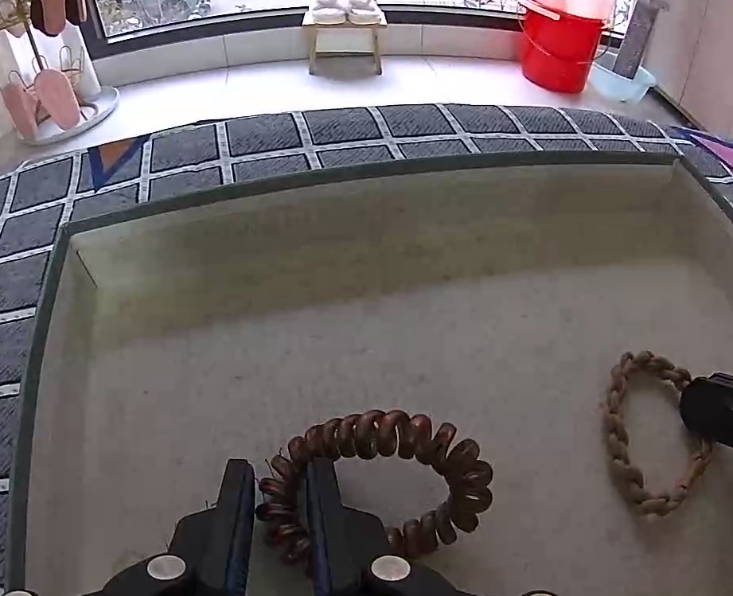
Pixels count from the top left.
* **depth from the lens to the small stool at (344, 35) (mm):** 1523
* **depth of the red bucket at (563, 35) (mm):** 1440
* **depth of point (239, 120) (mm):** 257
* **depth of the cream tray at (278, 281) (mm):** 177
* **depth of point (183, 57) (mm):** 1570
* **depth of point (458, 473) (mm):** 111
